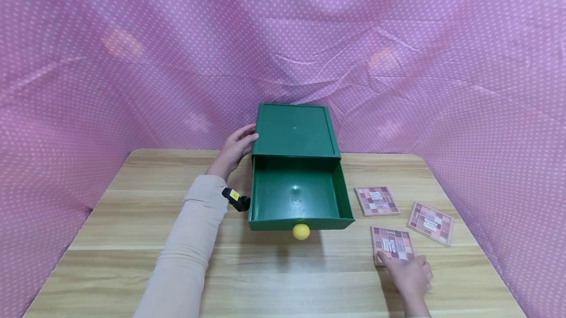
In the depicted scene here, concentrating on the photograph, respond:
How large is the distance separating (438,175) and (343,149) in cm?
32.6

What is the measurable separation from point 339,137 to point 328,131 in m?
0.223

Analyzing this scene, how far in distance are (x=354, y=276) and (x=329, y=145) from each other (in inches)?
13.17

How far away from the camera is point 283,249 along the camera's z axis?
1.696 ft

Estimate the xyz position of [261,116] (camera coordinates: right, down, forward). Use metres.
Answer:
(-0.063, -0.118, 0.520)

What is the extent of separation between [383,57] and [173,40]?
0.482 metres

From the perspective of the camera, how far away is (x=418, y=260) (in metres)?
0.453

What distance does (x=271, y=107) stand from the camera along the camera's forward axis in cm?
58.2

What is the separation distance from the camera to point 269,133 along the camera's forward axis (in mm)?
476

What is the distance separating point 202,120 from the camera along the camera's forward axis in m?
0.634

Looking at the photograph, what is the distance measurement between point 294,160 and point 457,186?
533 millimetres

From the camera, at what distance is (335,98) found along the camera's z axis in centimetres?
59.9

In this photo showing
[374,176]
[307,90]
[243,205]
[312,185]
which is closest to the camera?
[243,205]

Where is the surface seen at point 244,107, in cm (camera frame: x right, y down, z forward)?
(-12.0, -16.6, 61.0)

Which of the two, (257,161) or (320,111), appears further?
(320,111)

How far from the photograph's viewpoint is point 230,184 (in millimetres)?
615

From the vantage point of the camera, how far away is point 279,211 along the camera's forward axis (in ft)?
1.399

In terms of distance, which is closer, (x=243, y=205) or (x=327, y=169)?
(x=243, y=205)

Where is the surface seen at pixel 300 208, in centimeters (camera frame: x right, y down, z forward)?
(2.7, 11.2, 43.4)

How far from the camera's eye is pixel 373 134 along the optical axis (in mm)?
712

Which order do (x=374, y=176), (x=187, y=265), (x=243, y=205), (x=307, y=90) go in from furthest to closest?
(x=374, y=176) → (x=307, y=90) → (x=243, y=205) → (x=187, y=265)

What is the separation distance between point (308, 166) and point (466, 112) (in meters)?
0.468

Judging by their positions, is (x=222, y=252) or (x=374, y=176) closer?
(x=222, y=252)
